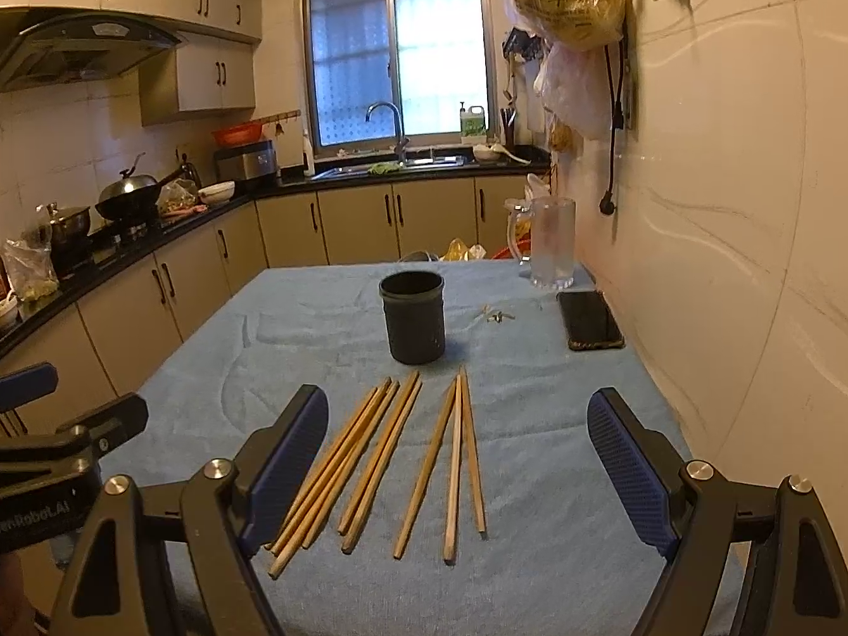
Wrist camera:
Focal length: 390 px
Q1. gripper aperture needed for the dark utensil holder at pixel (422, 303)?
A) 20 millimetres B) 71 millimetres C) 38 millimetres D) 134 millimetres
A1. B) 71 millimetres

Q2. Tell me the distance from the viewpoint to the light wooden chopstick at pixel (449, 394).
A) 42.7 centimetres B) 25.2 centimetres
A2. A) 42.7 centimetres

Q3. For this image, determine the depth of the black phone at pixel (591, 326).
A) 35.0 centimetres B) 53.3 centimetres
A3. B) 53.3 centimetres

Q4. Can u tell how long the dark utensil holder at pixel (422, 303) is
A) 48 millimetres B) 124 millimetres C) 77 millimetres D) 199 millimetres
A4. B) 124 millimetres

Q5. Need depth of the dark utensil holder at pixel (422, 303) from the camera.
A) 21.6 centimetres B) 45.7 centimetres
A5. B) 45.7 centimetres

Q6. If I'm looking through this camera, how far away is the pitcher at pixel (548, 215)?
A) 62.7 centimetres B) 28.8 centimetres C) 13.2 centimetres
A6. A) 62.7 centimetres

